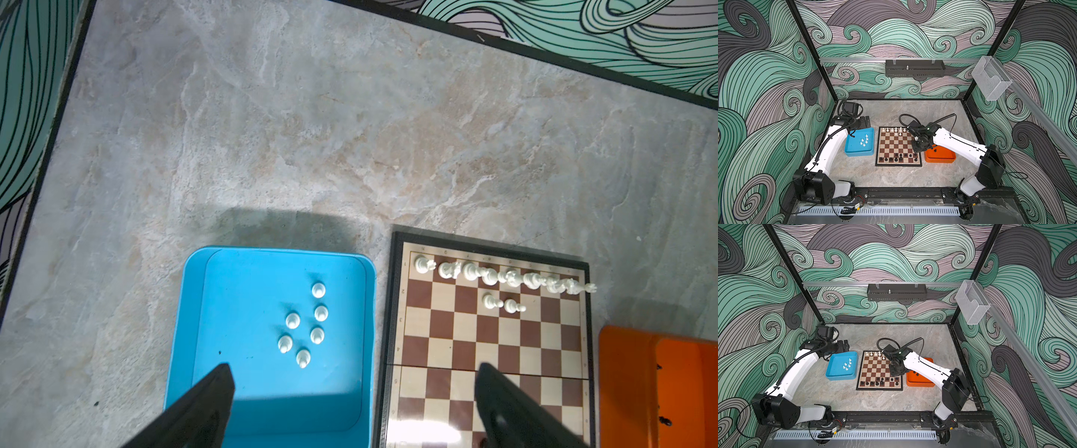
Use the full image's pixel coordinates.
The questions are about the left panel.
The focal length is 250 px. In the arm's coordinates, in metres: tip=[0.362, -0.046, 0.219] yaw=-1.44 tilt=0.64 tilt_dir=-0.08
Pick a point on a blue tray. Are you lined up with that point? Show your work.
Blue tray: at (182, 329)
Going straight down, the gripper lands at: (324, 307)
Offset right in the picture ≈ -0.133 m
Offset up in the picture ≈ -0.012 m
Picture right, in the arm's axes = (cos(yaw), sin(yaw)) = (cos(-1.44), sin(-1.44)) = (0.130, -0.991)
Picture up, in the arm's axes = (-sin(yaw), cos(yaw)) = (0.991, 0.130)
Move = offset right × picture right + offset up × picture up = -0.133 × (0.130, -0.991) + (-0.012) × (0.991, 0.130) = (-0.029, 0.130) m
New position = tip + move = (0.362, -0.046) + (-0.029, 0.130) = (0.333, 0.084) m
Distance to move = √((-0.029)² + 0.130²) = 0.133 m
Lined up (within 0.02 m)? 0.133 ≥ 0.02, so no
